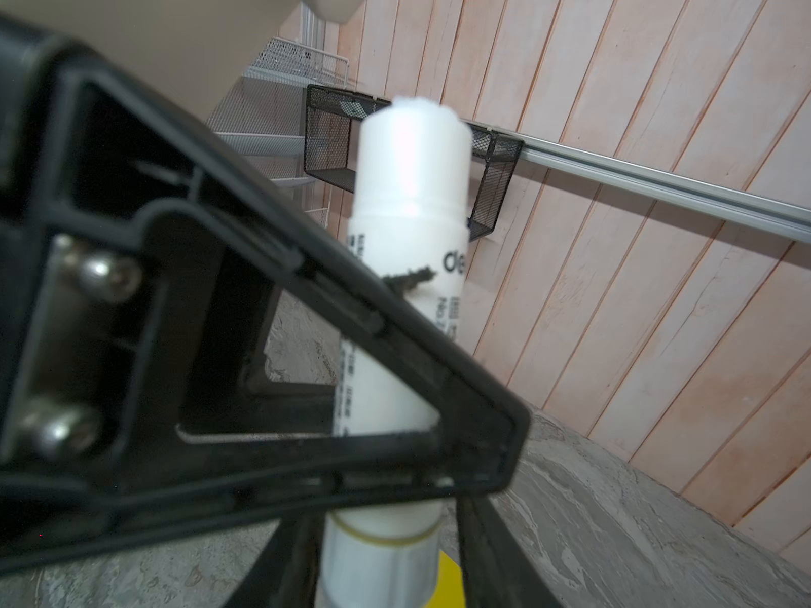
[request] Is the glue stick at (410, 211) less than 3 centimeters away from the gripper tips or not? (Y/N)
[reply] N
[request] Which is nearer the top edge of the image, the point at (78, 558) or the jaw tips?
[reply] the jaw tips
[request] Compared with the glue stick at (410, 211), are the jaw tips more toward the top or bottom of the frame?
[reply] bottom
